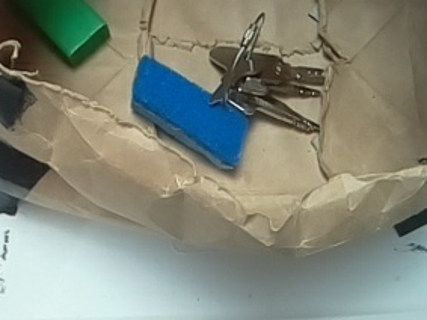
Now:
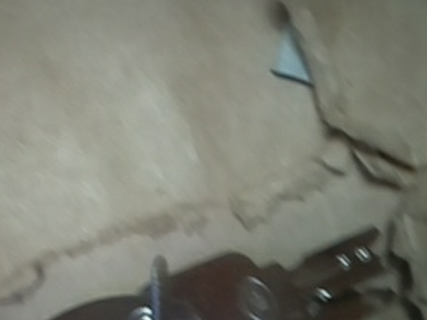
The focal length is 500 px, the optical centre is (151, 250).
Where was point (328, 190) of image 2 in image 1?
[311, 54]
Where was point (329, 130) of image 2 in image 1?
[319, 36]
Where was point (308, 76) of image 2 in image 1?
[319, 18]
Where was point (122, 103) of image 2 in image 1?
[260, 5]
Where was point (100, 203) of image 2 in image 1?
[241, 30]
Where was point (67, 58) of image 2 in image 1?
out of view
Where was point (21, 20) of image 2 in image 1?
out of view
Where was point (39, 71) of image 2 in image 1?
out of view
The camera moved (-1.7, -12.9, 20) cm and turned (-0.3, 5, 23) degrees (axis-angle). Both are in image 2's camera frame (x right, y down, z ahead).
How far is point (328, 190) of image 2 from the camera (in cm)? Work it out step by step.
Match in image 1: (311, 54)
Lens distortion: small
Corrected for the turn = (311, 54) rotated by (0.3, -5, -23) degrees = (178, 17)
Shift in y = 17 - 190 = -173 px
Pixels from centre = 17 - 250 = -233 px
Depth = (focal length × move down - pixels from centre × move ahead) / shift = (500 × (-12.9) - (-233) × 20) / (-173) = (-6450 - (-4660)) / (-173) = -1790 / (-173) = 10.3 cm
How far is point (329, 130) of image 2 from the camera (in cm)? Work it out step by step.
Match in image 1: (319, 36)
Lens distortion: small
Corrected for the turn = (319, 36) rotated by (0.3, -5, -23) degrees = (178, -3)
Shift in x = 178 - 329 = -151 px
Pixels from centre = 178 - 151 = 27 px
Depth = (focal length × move right - pixels from centre × move ahead) / shift = (500 × (-1.7) - 27 × 20) / (-151) = (-850 - 540) / (-151) = -1390 / (-151) = 9.2 cm
